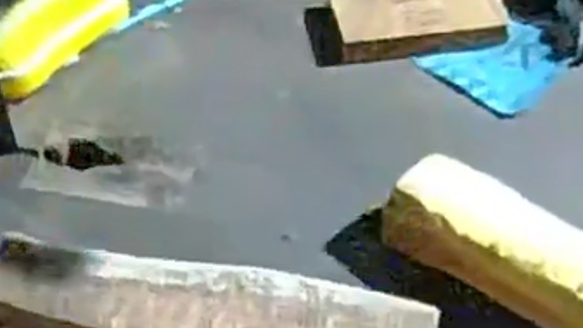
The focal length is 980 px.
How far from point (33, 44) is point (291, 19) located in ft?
0.621

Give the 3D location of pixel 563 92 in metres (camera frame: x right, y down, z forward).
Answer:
(0.177, -0.047, 0.662)

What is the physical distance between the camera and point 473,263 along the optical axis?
52.5 cm

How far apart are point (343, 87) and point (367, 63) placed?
28 millimetres

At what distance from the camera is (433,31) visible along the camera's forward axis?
685mm

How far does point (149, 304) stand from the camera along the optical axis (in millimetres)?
490

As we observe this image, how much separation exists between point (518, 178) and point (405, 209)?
4.42 inches

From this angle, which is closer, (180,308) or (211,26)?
(180,308)

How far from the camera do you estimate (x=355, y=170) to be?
2.017ft

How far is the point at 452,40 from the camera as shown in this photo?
0.686 metres

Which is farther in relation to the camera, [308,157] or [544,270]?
[308,157]

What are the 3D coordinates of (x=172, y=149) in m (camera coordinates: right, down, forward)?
(-0.078, -0.010, 0.632)

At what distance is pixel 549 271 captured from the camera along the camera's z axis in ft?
1.674

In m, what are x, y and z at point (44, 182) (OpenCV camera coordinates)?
(-0.154, 0.011, 0.600)

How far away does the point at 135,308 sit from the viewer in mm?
489

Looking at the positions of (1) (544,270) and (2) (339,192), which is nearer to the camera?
(1) (544,270)

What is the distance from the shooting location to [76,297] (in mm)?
493

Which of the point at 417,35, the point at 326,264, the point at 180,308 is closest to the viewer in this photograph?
the point at 180,308

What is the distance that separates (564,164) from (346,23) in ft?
0.574

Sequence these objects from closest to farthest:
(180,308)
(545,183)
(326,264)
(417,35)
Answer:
(180,308) < (326,264) < (545,183) < (417,35)

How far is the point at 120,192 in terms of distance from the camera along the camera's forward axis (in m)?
0.596

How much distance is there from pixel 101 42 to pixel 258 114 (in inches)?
5.31

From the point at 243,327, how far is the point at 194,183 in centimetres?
14.6
